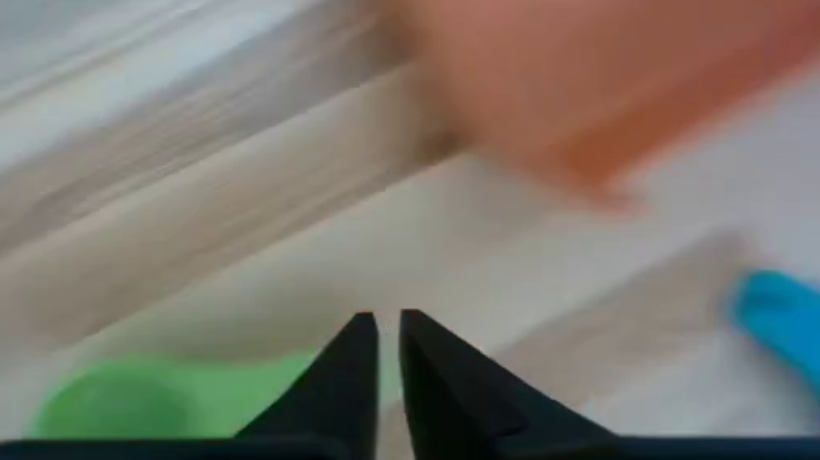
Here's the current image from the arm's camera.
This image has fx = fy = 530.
Need the left-right offset of the orange basket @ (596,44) wrt the fingertips. No need to be exact.
10 cm right
Compute the distance along the gripper's forward axis from the finger tips to the orange basket. No need to be exact.
14 cm
In the eye-in-hand camera, how far vertically is the orange basket from the gripper's approach line? No need to be exact.
6 cm up
